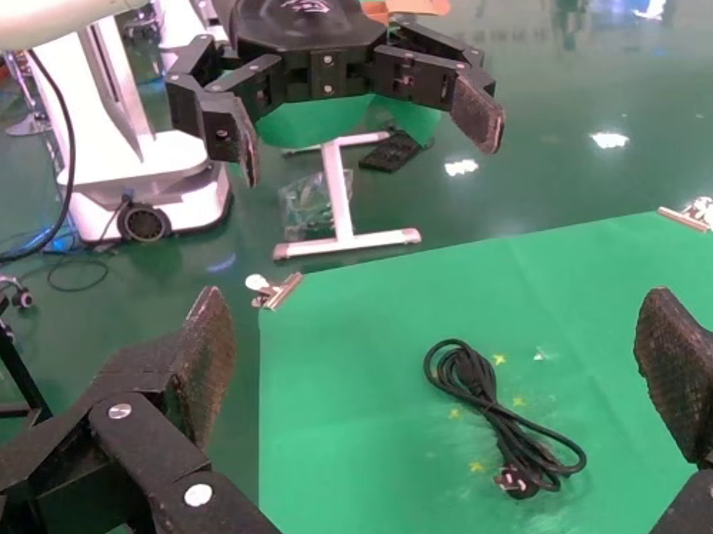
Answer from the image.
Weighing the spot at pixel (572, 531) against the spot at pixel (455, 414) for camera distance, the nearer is the spot at pixel (572, 531).
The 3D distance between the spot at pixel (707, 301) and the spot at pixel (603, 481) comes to 11.7 inches.
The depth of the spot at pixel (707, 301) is 27.3 inches.
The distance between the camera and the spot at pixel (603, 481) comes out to 20.4 inches.
